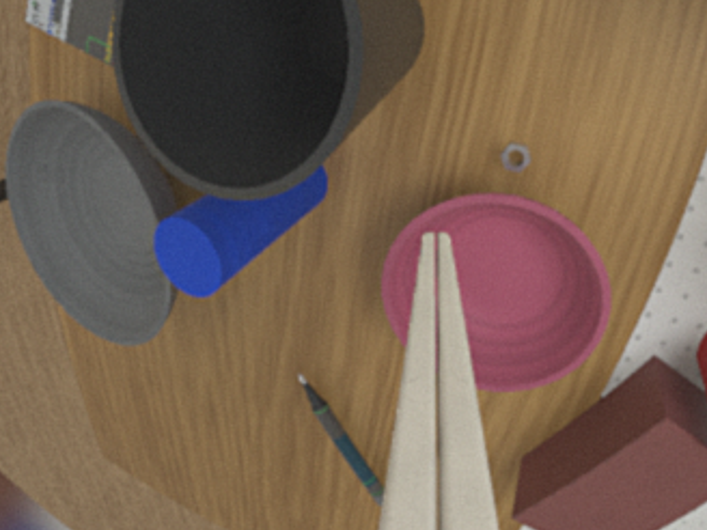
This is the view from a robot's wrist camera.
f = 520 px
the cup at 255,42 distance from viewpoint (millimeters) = 160
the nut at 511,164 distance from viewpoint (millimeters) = 176
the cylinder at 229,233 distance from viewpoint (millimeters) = 155
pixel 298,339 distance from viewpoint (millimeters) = 261
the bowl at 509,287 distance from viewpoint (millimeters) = 199
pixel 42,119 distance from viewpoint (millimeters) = 224
